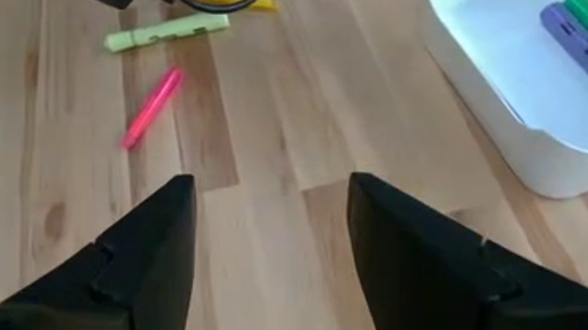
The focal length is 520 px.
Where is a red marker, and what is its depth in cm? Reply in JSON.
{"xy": [163, 94], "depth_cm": 46.0}
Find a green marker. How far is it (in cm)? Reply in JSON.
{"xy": [195, 24], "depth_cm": 49.3}
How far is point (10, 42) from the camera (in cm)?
55.3
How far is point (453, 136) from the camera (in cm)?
38.8
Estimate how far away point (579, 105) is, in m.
0.376
